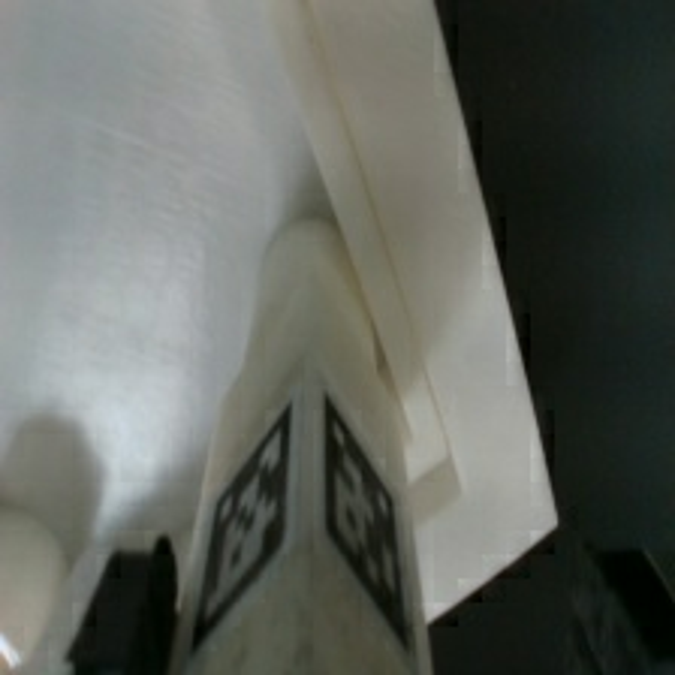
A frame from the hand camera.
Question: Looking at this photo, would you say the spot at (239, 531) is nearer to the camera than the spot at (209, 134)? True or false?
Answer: true

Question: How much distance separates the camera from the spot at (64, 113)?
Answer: 4.8 inches

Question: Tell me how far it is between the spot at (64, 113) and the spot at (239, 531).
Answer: 3.5 inches

